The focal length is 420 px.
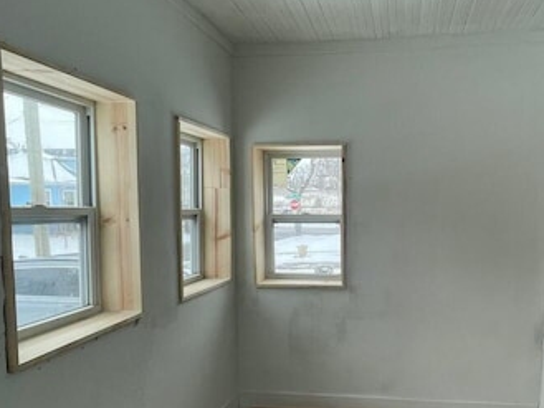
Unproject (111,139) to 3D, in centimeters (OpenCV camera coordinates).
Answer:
(-70, -27, 215)

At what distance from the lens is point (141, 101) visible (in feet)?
7.24

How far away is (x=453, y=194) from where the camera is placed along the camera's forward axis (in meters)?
2.75

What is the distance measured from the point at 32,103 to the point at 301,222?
1848mm

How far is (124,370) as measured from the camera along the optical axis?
1.99 metres

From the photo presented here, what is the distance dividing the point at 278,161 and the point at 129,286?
157cm

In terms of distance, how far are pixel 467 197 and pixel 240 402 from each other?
226 centimetres

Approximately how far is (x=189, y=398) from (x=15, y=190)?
4.90ft

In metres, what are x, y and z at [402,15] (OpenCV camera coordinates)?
(0.81, -1.12, 2.60)

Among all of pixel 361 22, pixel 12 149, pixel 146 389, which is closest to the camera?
pixel 12 149

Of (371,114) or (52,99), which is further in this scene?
(371,114)

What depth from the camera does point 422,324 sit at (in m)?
2.80

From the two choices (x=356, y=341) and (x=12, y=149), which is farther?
(x=356, y=341)

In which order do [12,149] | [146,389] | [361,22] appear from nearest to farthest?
[12,149] → [146,389] → [361,22]

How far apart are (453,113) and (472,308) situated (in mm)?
1350

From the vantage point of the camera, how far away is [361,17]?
2671 mm

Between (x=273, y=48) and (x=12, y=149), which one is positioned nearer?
(x=12, y=149)

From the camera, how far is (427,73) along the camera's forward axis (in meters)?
2.85

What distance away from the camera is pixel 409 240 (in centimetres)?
283

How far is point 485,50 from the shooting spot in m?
2.73

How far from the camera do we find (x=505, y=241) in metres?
2.63

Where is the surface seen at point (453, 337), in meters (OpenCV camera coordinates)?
(1.30, 0.95, 2.73)

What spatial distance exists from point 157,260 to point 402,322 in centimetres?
170
